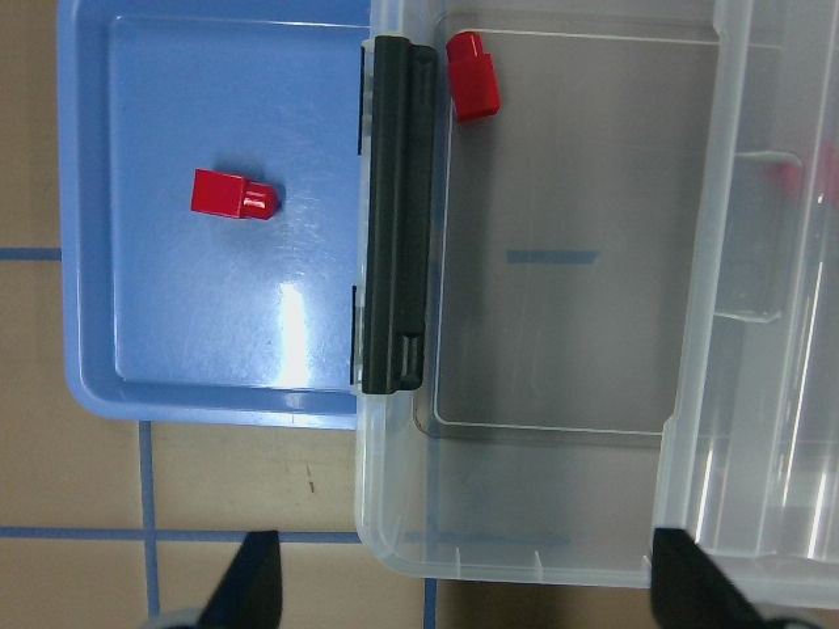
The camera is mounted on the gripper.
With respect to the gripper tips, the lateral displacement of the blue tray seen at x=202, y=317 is 18.9 cm to the left.
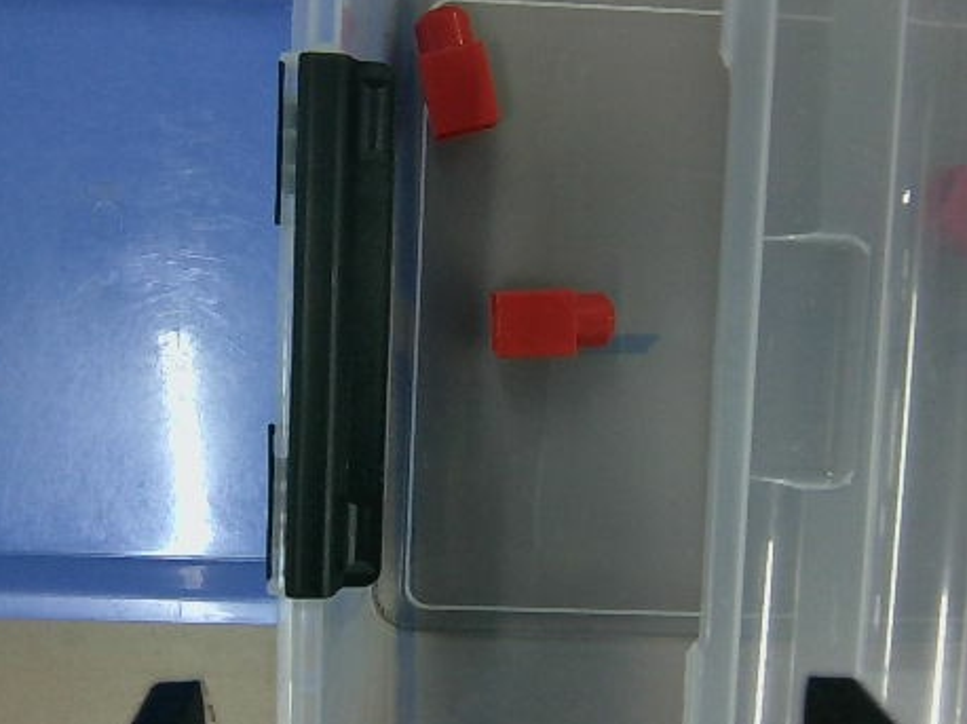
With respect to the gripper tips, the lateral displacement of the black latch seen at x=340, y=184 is 4.3 cm to the left.
